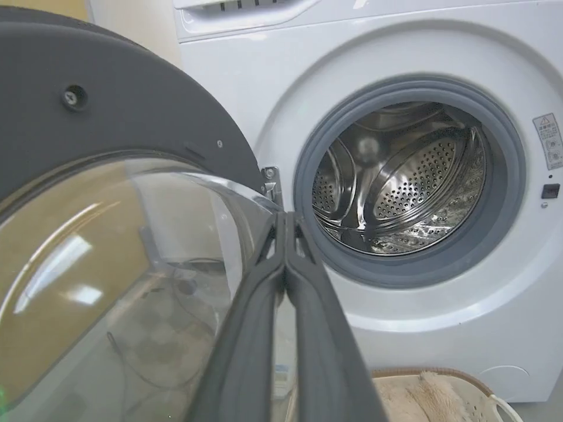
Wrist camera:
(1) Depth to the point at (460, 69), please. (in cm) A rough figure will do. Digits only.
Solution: 35
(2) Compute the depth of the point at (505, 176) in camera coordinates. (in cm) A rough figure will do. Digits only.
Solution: 40
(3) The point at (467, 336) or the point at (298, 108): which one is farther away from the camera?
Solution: point at (467, 336)
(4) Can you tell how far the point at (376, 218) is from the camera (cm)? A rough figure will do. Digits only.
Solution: 85
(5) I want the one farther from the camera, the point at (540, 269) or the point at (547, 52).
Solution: point at (540, 269)
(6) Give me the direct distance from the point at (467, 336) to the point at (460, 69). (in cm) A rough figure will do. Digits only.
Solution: 44
